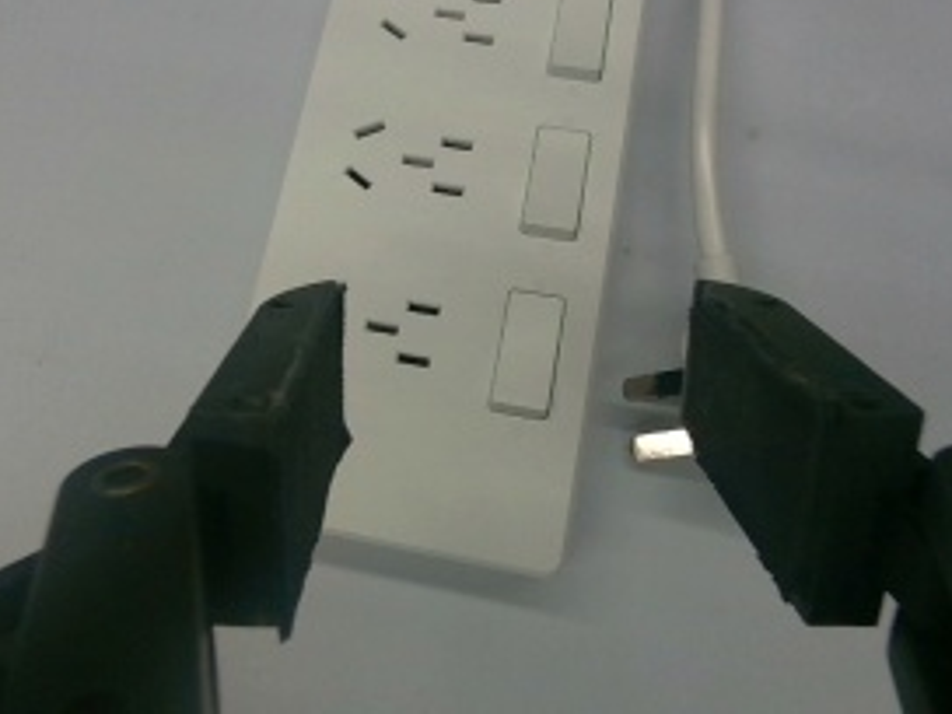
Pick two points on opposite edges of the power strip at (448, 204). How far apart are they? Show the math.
True size ≈ 8.4 cm
Edges: (284, 181), (613, 227)
Size in the image = √((613 - 284)² + (227 - 181)²) = 332 px
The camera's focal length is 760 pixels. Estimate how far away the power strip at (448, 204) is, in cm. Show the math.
Distance = focal length × true size / size in the image = 760 × 8.4 / 332 = 19.2 cm
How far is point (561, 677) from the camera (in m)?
0.18
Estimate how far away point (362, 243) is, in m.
0.19
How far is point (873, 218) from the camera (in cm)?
20.8
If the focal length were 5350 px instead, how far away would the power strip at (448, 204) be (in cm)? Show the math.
Distance = focal length × true size / size in the image = 5350 × 8.4 / 332 = 135.4 cm
